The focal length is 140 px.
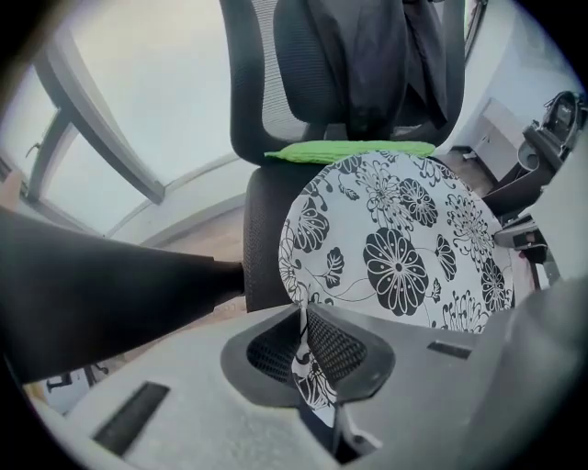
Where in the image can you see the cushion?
(396, 249)

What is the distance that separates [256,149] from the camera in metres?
0.211

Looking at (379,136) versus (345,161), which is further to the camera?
(379,136)

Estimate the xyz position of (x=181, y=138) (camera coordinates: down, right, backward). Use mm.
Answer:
(-558, -652, -551)

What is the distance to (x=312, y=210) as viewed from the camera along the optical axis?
15.0 centimetres

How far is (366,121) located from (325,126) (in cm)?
7.1

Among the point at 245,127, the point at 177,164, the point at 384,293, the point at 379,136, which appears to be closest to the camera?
the point at 384,293

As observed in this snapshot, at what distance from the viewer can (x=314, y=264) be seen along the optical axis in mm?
138

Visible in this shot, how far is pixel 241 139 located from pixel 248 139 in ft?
0.040

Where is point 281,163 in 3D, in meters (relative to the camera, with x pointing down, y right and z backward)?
(-0.133, -0.028, -0.237)

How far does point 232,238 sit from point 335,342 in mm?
728

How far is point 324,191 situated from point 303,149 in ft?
0.368

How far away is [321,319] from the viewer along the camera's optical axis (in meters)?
0.084

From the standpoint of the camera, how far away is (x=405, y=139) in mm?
202

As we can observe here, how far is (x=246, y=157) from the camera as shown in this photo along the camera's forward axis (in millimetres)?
224

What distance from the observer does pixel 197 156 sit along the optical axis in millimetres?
693

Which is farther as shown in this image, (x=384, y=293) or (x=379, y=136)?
(x=379, y=136)

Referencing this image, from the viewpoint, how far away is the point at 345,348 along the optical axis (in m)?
0.062
